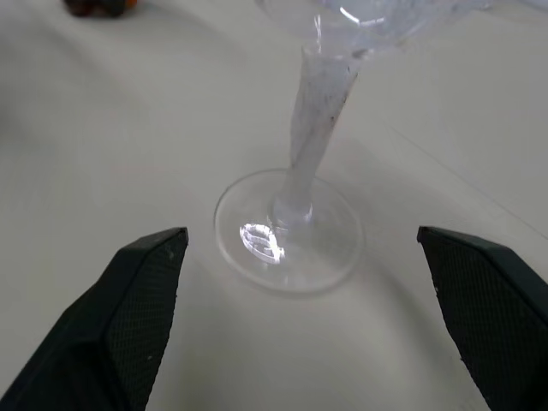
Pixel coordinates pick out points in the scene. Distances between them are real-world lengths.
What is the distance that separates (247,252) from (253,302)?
0.02 metres

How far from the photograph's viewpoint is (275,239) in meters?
0.16

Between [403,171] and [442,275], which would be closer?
[442,275]

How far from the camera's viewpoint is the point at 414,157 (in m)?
0.21

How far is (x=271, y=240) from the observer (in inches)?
6.16

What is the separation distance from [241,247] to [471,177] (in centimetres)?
15.1

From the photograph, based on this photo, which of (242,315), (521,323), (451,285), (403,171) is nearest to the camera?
(521,323)

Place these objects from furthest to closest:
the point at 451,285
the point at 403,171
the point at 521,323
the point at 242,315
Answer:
the point at 403,171, the point at 242,315, the point at 451,285, the point at 521,323

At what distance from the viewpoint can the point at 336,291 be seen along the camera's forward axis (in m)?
0.14

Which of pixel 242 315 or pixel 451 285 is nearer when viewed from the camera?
pixel 451 285

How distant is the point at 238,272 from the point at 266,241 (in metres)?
0.02

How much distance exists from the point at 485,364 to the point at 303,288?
7.9 cm

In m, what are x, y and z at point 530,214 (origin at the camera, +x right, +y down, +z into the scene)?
(0.150, 0.005, 0.192)

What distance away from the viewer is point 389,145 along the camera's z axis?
8.27 inches

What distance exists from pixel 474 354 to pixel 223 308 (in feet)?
0.28

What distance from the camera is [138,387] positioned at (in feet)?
0.21

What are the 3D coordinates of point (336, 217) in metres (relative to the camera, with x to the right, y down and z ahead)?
(0.033, 0.006, 0.168)

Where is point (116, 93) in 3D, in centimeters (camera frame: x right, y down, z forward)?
(-10.0, -7.3, 21.8)

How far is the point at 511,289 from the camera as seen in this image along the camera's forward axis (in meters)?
0.06

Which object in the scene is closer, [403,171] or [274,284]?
[274,284]

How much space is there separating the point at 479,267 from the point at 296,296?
0.08 m

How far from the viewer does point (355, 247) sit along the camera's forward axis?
15.9cm

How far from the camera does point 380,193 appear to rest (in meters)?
0.18
